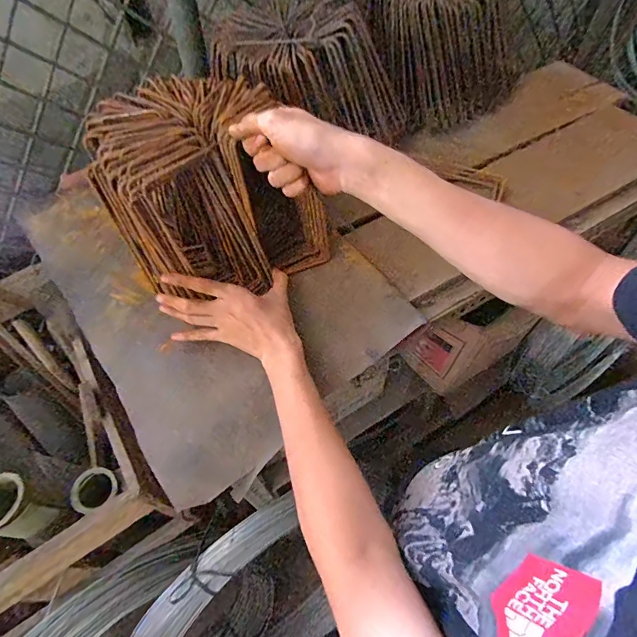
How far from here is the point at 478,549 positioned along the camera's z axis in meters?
0.26

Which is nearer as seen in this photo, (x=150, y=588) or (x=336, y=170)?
(x=336, y=170)

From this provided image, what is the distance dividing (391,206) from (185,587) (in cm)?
71.8

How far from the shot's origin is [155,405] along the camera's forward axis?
47.8cm

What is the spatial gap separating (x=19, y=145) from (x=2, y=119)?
0.06m

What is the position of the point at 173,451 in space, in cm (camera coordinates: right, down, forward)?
(-16.0, 14.7, 45.7)

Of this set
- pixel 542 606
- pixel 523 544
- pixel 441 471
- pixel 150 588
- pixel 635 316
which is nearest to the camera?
pixel 542 606

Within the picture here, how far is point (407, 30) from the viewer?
689 millimetres

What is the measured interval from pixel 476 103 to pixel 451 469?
2.197ft

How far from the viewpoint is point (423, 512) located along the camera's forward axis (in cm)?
36.4

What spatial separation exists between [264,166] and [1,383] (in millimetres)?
941

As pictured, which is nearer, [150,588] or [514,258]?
[514,258]

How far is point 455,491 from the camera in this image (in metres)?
0.35

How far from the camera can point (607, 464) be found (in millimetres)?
239

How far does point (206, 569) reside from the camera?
72.0 centimetres

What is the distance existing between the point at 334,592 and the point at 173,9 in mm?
838

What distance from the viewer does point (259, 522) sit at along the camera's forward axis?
2.530ft

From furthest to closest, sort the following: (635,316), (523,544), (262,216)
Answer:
(262,216) → (635,316) → (523,544)

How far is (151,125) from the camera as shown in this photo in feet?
1.61

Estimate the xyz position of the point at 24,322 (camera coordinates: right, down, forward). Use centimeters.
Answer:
(-67.3, 0.9, 94.7)

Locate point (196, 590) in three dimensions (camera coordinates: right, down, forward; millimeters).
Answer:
(-210, 469, 713)

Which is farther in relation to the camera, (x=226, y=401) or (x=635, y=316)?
(x=226, y=401)

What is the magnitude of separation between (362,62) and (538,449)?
59.0cm
